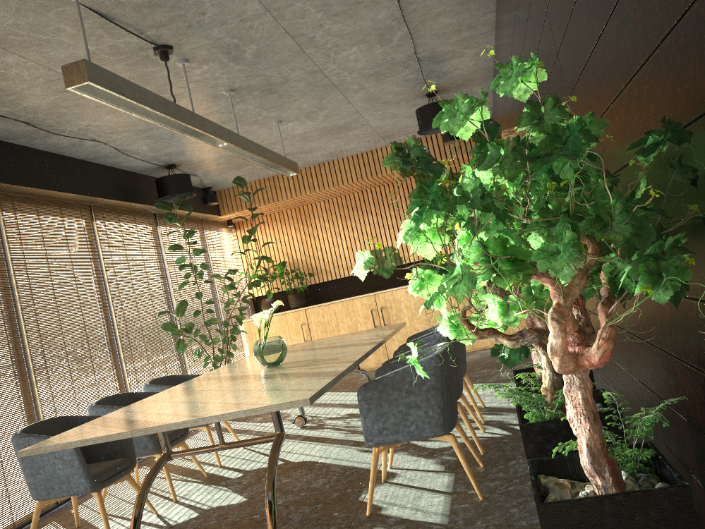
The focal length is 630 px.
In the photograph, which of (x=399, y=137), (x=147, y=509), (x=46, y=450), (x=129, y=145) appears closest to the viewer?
(x=46, y=450)

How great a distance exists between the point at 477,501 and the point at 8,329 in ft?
14.7

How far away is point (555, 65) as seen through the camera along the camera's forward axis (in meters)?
3.09

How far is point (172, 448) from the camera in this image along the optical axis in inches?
225

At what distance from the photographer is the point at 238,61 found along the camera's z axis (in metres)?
5.23

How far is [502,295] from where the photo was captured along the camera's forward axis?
2.31 m

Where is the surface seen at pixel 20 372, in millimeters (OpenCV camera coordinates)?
(-3137, 1016, 5916)

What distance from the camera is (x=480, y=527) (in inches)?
136

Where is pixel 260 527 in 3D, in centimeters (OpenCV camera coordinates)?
(-62, 177, 421)

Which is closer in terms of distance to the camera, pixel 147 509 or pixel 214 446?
pixel 214 446

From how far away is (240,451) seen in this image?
663 cm

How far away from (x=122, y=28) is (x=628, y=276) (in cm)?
387

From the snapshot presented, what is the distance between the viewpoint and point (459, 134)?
1535 millimetres

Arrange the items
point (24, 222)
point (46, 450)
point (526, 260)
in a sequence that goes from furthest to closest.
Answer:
point (24, 222), point (46, 450), point (526, 260)

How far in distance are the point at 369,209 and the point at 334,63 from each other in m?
5.39

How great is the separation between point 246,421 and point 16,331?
131 inches

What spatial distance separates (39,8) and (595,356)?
383 cm

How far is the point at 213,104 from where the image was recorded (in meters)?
6.18

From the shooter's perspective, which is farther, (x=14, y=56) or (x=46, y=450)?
(x=14, y=56)

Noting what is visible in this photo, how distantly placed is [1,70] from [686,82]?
457cm

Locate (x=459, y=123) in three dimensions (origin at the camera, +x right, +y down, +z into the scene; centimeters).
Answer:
(24, -32, 143)

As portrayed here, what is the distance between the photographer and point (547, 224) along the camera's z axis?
4.85 feet

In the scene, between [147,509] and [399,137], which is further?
[399,137]
